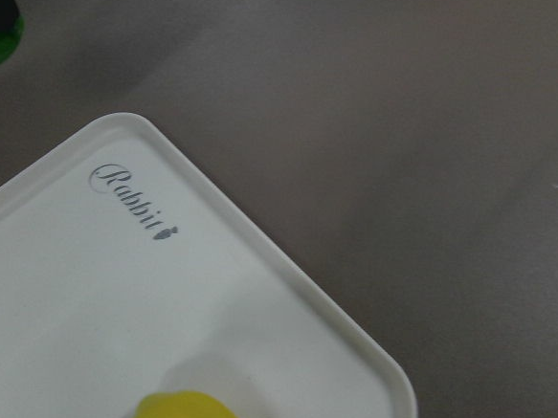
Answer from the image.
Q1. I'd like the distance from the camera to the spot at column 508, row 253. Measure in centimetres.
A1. Maybe 27.2 centimetres.

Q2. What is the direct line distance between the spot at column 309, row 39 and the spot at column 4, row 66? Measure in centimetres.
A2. Close to 27.4 centimetres.

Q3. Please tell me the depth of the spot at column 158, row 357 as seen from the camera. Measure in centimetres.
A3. The spot at column 158, row 357 sits about 26.7 centimetres away.

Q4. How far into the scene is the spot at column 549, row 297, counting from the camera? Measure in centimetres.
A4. 25.8 centimetres.

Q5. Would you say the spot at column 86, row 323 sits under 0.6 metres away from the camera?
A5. Yes.

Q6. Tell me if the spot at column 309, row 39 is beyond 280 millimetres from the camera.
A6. Yes.

